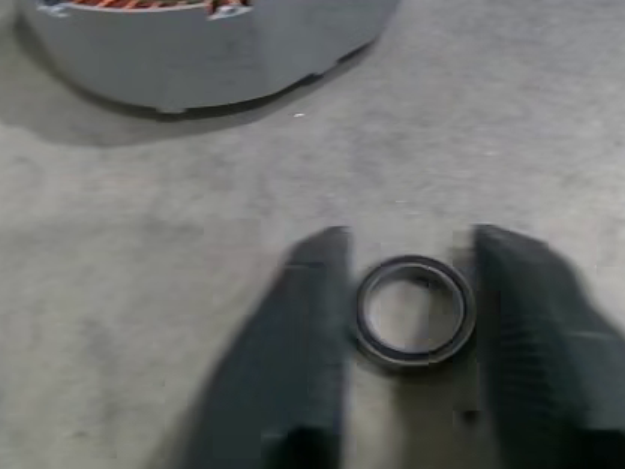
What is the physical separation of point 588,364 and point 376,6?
0.293ft

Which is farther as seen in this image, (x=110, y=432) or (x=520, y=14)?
(x=520, y=14)

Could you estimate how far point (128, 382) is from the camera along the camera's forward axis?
95 mm

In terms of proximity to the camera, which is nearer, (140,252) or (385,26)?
(140,252)

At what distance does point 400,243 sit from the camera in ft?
0.336

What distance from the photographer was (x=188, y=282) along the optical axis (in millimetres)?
104

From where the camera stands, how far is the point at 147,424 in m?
0.091

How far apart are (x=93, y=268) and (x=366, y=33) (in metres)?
0.074

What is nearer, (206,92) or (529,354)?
(529,354)

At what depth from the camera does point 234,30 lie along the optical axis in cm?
11.0

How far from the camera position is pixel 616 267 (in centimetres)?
9.6

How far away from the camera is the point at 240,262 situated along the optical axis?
0.104 m

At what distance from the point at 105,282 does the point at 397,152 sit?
5.8 cm

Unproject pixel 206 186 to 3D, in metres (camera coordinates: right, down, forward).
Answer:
(-0.020, -0.009, 0.116)

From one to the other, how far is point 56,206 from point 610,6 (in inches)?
5.13

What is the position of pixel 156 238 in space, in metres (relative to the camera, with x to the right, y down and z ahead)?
(-0.028, 0.001, 0.110)

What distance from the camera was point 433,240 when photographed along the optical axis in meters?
0.102
